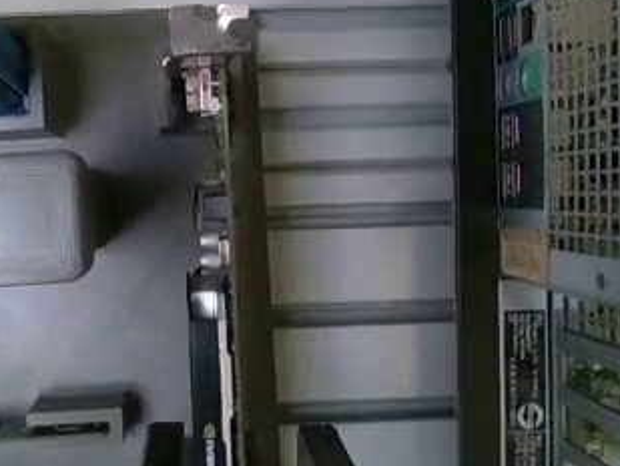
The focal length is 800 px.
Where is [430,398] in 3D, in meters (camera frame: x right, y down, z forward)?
(0.047, 0.066, 0.331)

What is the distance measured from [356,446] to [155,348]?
9.0 cm

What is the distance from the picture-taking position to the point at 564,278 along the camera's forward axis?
0.262 meters

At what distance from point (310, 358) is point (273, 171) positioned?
0.076 m

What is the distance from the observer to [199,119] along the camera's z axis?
0.291 m

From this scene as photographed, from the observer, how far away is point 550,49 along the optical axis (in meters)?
0.266

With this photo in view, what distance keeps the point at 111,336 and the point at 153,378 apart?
0.076ft

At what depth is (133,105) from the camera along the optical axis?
30.0 centimetres

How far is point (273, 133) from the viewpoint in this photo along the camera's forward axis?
1.038 feet

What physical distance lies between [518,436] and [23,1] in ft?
0.839

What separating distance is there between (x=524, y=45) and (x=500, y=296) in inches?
3.68

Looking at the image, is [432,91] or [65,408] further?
[432,91]

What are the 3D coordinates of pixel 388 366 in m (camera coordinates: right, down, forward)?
(0.030, 0.053, 0.328)

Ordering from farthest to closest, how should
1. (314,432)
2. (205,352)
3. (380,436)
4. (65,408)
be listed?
(380,436) → (65,408) → (205,352) → (314,432)

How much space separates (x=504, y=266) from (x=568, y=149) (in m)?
0.062

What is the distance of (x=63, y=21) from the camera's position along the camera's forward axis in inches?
11.68

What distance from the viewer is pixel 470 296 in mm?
314

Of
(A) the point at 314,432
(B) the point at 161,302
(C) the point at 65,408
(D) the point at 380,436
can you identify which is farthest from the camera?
(D) the point at 380,436

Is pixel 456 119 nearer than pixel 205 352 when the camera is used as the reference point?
No

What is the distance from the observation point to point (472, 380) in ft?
1.039

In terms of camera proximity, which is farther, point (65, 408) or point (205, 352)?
point (65, 408)

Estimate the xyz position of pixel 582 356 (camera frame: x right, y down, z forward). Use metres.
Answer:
(0.093, 0.043, 0.293)

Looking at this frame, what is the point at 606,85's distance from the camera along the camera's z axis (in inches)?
9.18
